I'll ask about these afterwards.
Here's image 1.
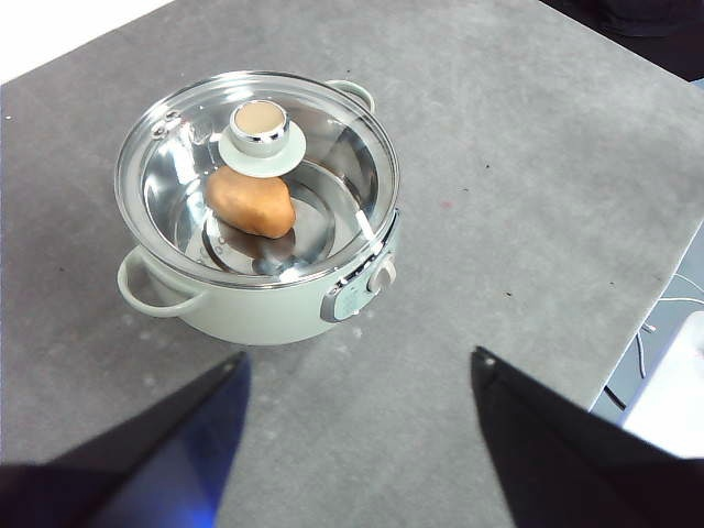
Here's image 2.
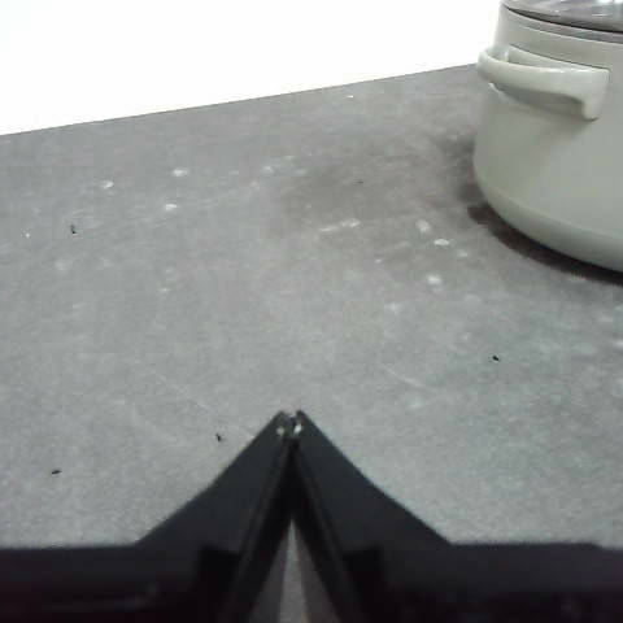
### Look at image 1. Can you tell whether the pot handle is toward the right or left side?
left

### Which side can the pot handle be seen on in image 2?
right

